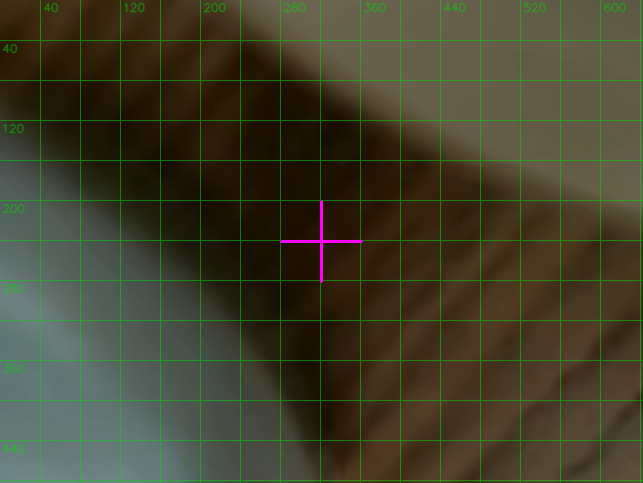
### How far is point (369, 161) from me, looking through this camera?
It's roughly 10.3 cm from the lens.

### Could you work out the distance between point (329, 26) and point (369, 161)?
Around 1.5 cm.

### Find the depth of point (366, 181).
10.4 cm.

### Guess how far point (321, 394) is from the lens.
Maybe 11.2 cm.

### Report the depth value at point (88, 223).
Point (88, 223) sits about 10.7 cm away.

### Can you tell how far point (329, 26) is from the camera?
The camera is 10.0 cm from point (329, 26).

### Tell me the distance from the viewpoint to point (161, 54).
10.1 cm from the camera.

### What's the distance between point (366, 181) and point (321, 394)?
Roughly 2.7 cm in a straight line.

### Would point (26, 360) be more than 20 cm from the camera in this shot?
Nope.

